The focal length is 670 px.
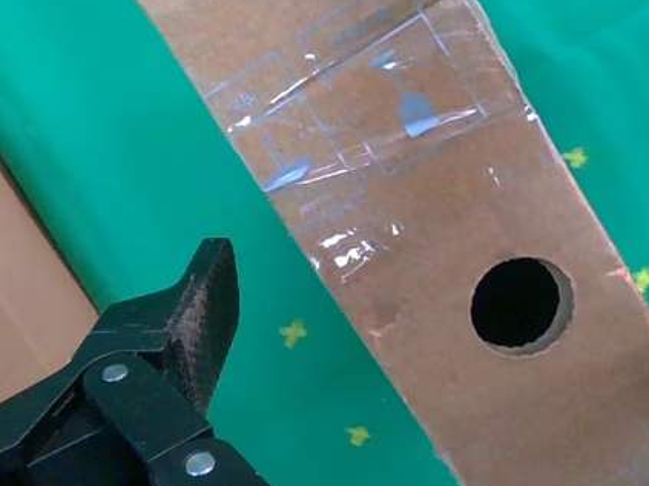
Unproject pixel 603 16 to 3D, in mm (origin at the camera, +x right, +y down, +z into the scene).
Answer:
(143, -116, 323)

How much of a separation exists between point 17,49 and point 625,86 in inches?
12.27

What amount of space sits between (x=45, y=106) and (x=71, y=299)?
0.10m

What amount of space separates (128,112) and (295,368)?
164mm

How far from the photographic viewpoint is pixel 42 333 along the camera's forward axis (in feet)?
1.09

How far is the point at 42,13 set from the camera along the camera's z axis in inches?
13.87

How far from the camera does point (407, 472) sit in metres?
0.39

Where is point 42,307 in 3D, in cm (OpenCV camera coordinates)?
(-13.5, 3.1, 34.2)

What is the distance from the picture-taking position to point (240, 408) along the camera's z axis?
1.279ft

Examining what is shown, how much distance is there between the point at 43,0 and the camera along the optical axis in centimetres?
35.1

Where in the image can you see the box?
(415, 201)

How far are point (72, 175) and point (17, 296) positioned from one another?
72 millimetres

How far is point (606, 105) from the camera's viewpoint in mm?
331

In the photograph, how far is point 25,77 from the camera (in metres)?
0.36

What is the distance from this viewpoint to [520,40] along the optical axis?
335mm
